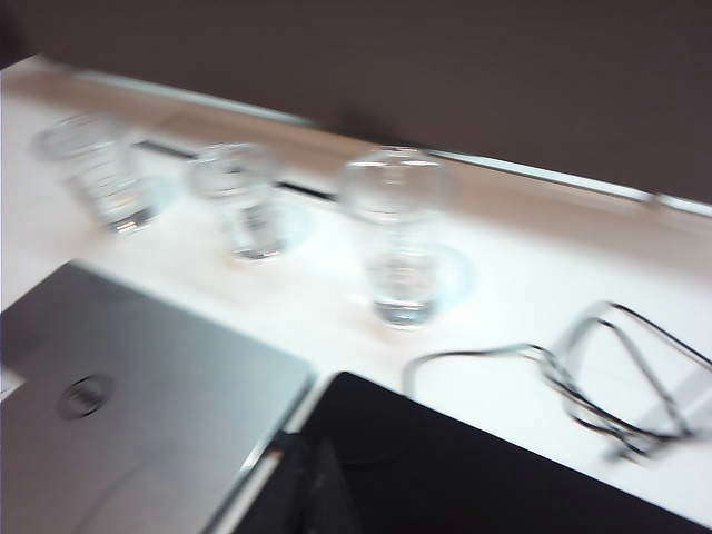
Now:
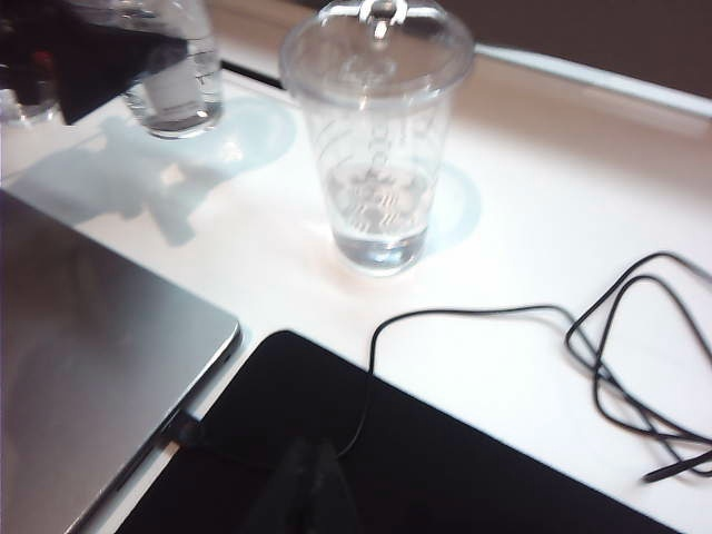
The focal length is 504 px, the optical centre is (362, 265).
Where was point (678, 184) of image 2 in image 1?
[617, 251]
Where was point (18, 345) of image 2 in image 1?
[157, 394]
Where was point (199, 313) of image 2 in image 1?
[283, 363]
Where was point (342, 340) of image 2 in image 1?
[383, 377]
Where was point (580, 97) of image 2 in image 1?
[542, 190]
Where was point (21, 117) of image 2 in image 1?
[121, 229]
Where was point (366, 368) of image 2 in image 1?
[404, 395]
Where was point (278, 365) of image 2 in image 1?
[341, 397]
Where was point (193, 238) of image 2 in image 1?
[266, 312]
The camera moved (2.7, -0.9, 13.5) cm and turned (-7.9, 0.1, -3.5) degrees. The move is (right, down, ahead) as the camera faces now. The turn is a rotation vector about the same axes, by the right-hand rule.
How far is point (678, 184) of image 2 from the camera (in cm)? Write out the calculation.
In image 1: (617, 251)
Lens distortion: small
Corrected for the turn = (617, 251) rotated by (7.9, -0.1, 3.5) degrees = (621, 197)
Parallax in x = 621 − 678 = -57 px
Pixels from centre = 621 − 362 = 259 px
Depth = (focal length × move right − pixels from centre × move ahead) ÷ parallax = (504 × 2.7 − 259 × 13.5) ÷ (-57) = (1360.8 − 3496.5) ÷ (-57) = -2135.7 ÷ (-57) = 37.5 cm
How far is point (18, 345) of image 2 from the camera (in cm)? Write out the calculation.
In image 1: (157, 394)
Lens distortion: small
Corrected for the turn = (157, 394) rotated by (7.9, -0.1, 3.5) degrees = (156, 310)
Parallax in x = 156 − 18 = 138 px
Pixels from centre = 156 − 362 = -206 px
Depth = (focal length × move right − pixels from centre × move ahead) ÷ parallax = (504 × 2.7 − (-206) × 13.5) ÷ 138 = (1360.8 − (-2781)) ÷ 138 = 4141.8 ÷ 138 = 30.0 cm
